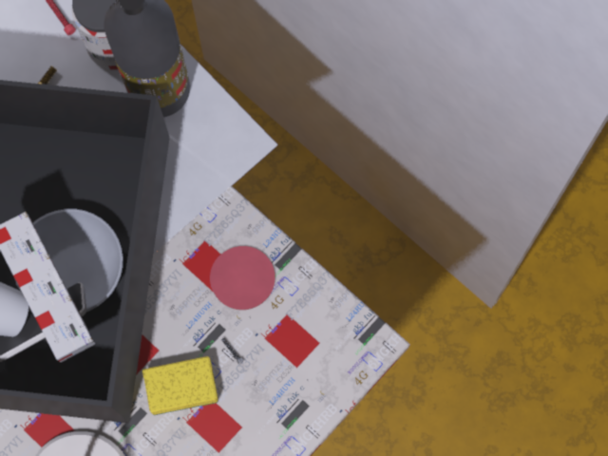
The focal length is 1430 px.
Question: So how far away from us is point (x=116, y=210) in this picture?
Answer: 6.4 ft

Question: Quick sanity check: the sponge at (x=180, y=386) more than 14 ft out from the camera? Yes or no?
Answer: No

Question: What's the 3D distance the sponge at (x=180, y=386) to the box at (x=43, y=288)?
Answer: 0.7 ft

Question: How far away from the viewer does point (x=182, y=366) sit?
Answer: 6.2 ft

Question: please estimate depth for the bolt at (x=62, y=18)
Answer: 6.6 ft

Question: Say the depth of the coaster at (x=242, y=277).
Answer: 6.4 ft

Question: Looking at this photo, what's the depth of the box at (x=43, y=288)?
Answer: 5.9 ft

